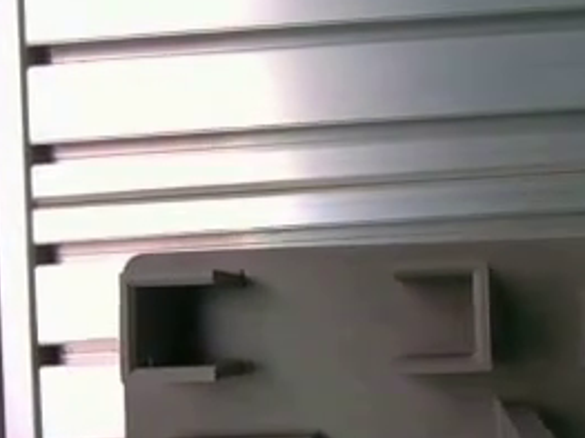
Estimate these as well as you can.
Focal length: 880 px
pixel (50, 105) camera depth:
37.8 cm
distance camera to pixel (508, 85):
34.2 cm
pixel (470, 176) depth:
34.2 cm
